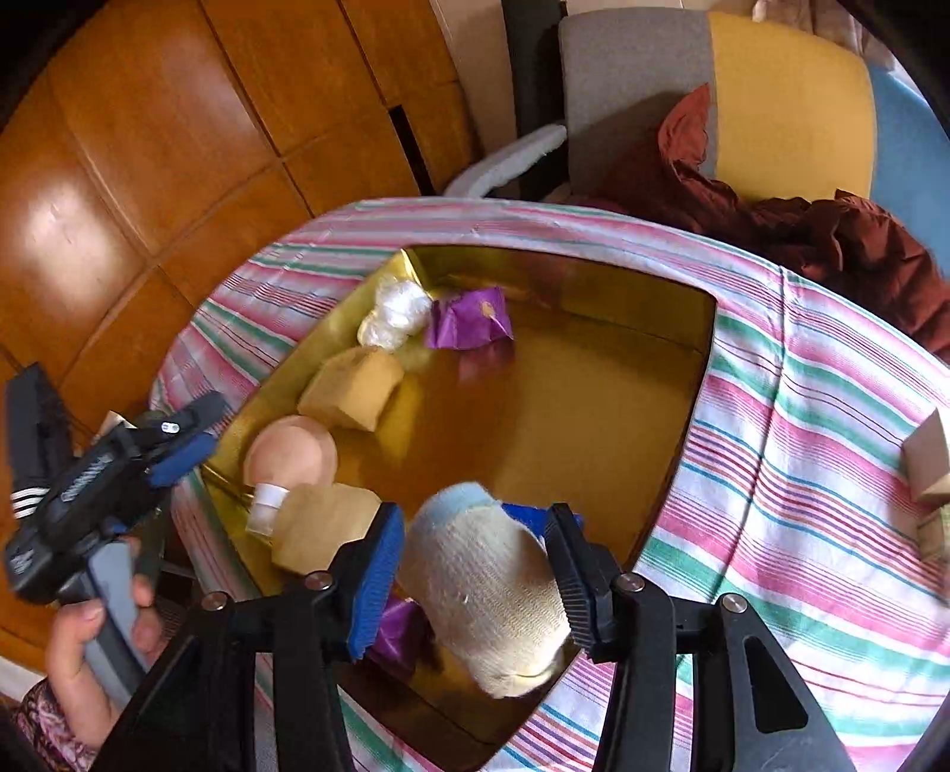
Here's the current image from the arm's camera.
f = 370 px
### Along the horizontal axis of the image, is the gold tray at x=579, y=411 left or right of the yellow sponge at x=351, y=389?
right

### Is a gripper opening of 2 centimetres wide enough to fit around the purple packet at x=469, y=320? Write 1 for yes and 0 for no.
0

